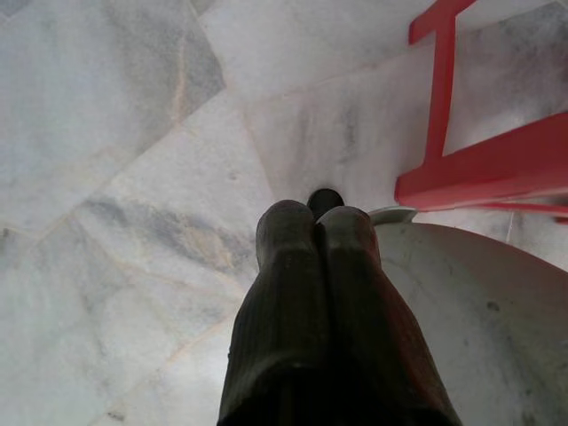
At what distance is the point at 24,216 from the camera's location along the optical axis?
65.8 cm

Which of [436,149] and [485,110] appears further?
[485,110]

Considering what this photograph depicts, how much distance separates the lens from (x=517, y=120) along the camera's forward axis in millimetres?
629

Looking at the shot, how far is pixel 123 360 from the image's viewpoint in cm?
66.4

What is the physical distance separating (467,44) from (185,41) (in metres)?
0.495

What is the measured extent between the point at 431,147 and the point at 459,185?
0.096m

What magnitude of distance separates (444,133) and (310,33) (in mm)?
296

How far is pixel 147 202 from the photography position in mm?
649

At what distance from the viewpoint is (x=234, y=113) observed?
0.636 m

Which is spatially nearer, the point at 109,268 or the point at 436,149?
the point at 436,149

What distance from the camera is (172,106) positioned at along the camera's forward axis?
63.9cm

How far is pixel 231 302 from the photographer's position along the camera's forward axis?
65.1cm

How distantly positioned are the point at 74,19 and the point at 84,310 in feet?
1.720

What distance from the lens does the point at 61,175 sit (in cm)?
65.2

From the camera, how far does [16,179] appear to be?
2.148ft

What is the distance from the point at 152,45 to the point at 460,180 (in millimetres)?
553

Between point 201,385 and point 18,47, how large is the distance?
0.693 m

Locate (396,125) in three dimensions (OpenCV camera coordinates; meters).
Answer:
(0.200, -0.153, 0.631)

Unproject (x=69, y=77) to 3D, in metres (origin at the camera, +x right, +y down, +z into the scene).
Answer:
(-0.381, -0.242, 0.642)

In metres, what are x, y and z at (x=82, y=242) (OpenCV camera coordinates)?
(-0.366, 0.055, 0.657)

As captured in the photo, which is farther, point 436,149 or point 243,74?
point 243,74
